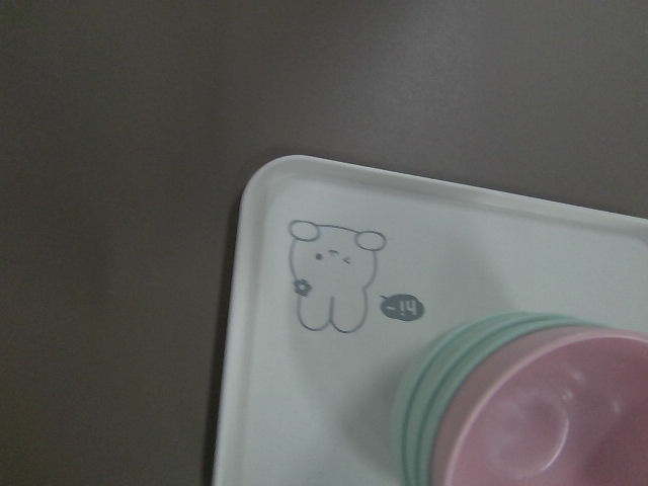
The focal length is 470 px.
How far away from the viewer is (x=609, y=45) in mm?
345

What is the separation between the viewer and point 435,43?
311 millimetres

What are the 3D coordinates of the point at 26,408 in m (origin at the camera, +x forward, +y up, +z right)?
(0.238, -0.083, -0.151)

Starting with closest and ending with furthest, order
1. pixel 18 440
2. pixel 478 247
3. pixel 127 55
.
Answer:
pixel 18 440, pixel 127 55, pixel 478 247

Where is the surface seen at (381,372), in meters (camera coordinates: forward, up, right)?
(0.282, -0.076, 0.034)

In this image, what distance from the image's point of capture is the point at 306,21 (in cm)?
29.1

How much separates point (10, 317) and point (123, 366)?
0.061 m

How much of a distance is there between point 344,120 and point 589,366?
196mm

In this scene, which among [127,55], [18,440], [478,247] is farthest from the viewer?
[478,247]

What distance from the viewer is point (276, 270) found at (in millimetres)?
273

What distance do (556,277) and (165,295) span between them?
0.249 m

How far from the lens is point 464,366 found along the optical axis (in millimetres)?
240

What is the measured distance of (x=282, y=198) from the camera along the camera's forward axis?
0.278m

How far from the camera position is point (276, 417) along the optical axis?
26.5 cm

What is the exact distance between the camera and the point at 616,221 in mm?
326

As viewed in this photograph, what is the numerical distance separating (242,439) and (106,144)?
0.179m

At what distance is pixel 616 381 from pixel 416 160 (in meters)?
0.167

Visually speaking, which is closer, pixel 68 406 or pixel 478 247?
pixel 68 406

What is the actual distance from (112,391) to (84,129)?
0.466 ft

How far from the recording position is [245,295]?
0.265 m

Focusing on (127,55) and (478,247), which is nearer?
(127,55)

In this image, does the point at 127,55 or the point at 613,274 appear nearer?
the point at 127,55

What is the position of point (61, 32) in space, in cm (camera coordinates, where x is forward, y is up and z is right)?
(25.8, 11.7, -14.5)
